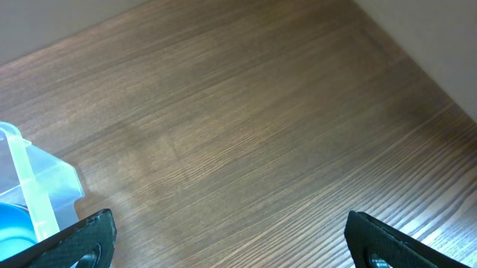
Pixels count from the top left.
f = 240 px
- hand lateral shift for the container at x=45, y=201: 20.8 cm to the left
- TCP delta to the blue bowl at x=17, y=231: 28.2 cm to the left, then 17.1 cm down, then 15.4 cm forward
- axial distance tip to the container: 13.2 cm
